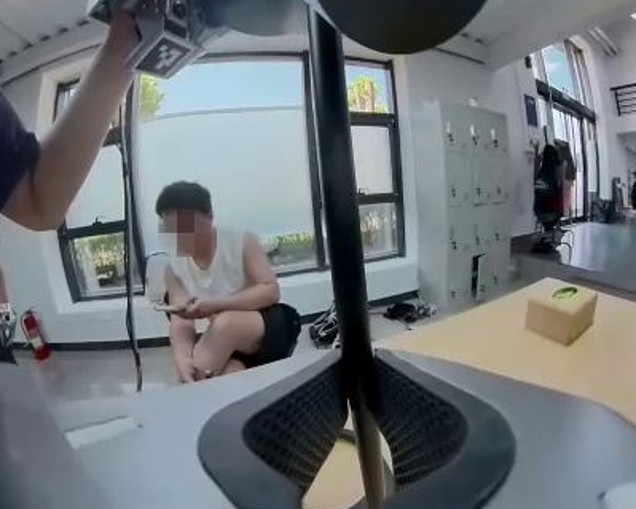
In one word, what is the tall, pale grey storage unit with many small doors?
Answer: Lockers
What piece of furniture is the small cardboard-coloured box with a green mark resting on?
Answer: The box is resting on a light wooden table.
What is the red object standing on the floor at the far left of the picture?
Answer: A fire extinguisher
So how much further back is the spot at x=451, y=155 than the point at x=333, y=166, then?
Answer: 1.52 m
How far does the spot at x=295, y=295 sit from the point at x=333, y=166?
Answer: 2.09 m
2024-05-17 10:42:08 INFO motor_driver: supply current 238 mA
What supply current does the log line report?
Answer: 238 mA
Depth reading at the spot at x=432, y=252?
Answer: 1.97 m
